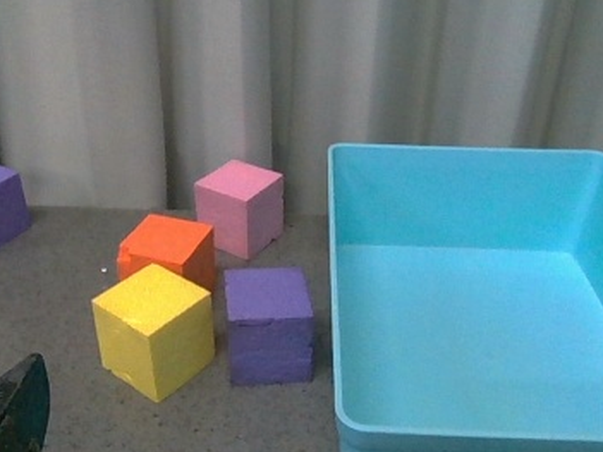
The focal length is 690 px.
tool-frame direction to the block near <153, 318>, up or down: Down.
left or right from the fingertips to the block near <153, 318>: Left.
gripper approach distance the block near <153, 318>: 0.28 m.
